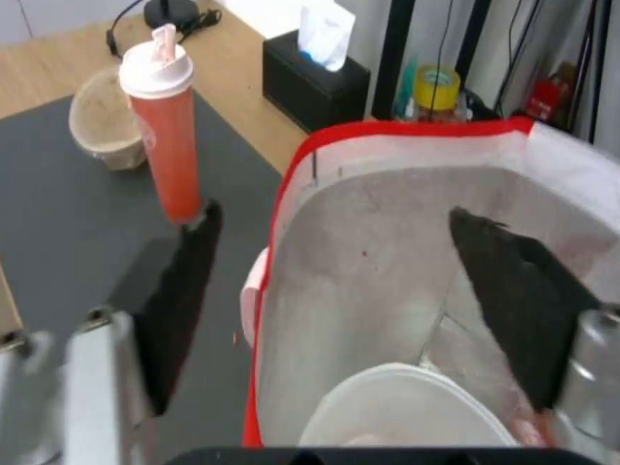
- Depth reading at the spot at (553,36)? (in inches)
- roughly 76.9 inches
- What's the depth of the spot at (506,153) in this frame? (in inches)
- roughly 8.3 inches
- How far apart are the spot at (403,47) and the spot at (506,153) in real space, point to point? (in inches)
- roughly 26.8 inches
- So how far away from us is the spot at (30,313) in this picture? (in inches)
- roughly 17.1 inches
